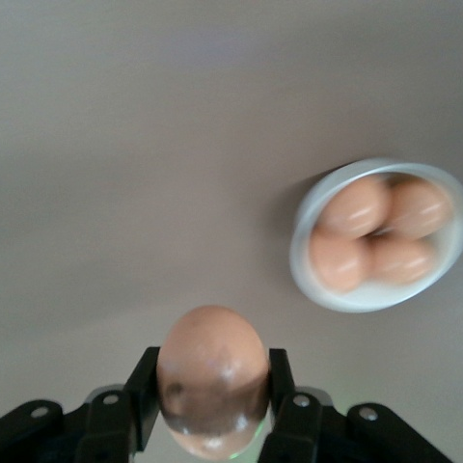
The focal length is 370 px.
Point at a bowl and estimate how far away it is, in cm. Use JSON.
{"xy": [373, 294], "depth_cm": 28.5}
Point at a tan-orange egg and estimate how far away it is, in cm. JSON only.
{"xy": [354, 212], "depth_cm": 24.4}
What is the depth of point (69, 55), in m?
0.230
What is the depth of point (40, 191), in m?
0.272
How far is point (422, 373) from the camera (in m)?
0.402
